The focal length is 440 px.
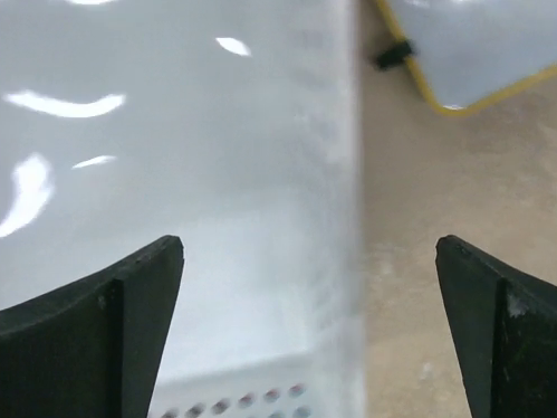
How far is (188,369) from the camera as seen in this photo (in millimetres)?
267

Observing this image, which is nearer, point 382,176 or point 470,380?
point 470,380

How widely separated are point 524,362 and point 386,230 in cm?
27.1

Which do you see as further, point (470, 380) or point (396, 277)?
point (396, 277)

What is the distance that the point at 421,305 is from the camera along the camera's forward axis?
364 mm

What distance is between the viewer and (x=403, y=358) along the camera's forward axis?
0.367 metres

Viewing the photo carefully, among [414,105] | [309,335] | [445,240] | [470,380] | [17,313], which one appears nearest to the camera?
[17,313]

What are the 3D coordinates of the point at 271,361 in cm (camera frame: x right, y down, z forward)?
(-0.4, 9.4, 27.3)

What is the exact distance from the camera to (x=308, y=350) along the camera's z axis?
0.906 feet

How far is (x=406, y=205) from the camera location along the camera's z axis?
354mm

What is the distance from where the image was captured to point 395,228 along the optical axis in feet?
1.166

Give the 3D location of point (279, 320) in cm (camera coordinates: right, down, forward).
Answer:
(0.1, 6.8, 27.3)

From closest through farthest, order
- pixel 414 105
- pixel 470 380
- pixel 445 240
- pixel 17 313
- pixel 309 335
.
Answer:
pixel 17 313, pixel 470 380, pixel 445 240, pixel 309 335, pixel 414 105

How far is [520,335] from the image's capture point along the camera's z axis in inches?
3.47

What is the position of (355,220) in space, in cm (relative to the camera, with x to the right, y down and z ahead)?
(6.2, 0.9, 35.2)

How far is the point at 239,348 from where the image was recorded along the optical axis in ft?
0.884

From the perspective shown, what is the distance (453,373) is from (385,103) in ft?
0.786

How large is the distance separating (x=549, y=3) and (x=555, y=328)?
0.281 metres

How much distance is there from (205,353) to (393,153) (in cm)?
20.6

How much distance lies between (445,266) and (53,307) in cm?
11.0

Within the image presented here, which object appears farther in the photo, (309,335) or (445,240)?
(309,335)

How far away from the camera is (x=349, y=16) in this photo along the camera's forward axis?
0.336 m

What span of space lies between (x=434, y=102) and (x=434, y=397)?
0.821 feet
